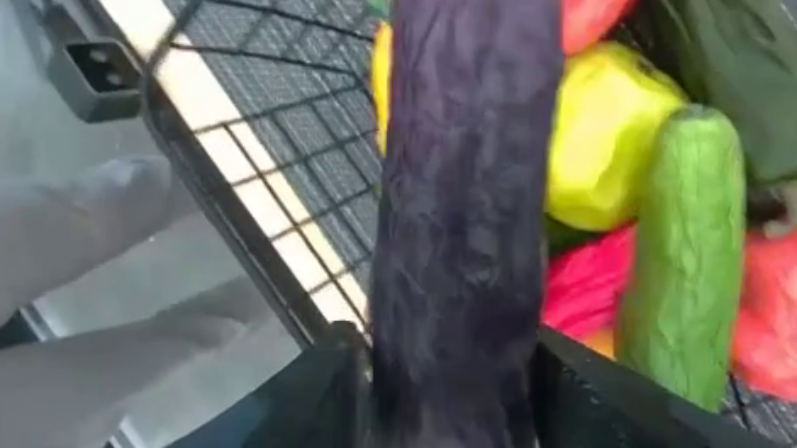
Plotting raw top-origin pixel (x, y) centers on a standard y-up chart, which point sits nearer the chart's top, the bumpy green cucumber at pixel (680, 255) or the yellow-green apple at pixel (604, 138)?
the bumpy green cucumber
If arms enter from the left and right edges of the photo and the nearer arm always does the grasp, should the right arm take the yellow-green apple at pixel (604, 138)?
yes
